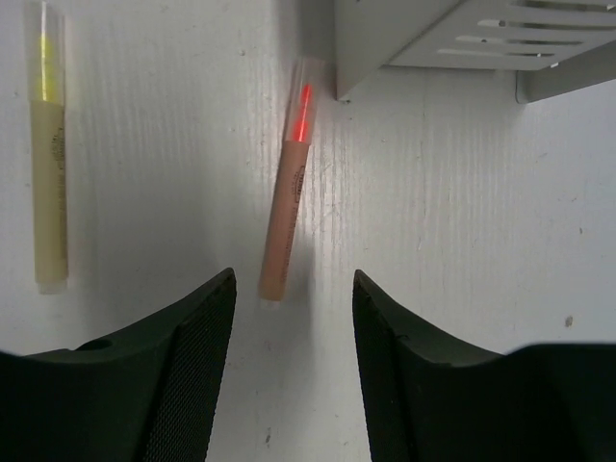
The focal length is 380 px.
From this vantage point, how far off is the spot at pixel [221, 195], in centimeters? Number only. 17.8
How much distance lies between the spot at pixel [124, 127] and the spot at pixel [46, 72], point to point, in centimeters? Number only. 3.5
Give me the direct distance from the spot at pixel [28, 295] to the spot at pixel [169, 350]. Report lengths in centimeters. Number only. 13.0
I want to know how far the spot at pixel [594, 331] is from the spot at pixel [221, 195]. Report lengths in centimeters. Number only. 23.9
How far off is the spot at pixel [594, 331] from whoever took this picture, in centimeters? Number only. 23.2
Checking: how far is the spot at pixel [28, 295] from my camera right now, in centimeters? Number only. 16.8
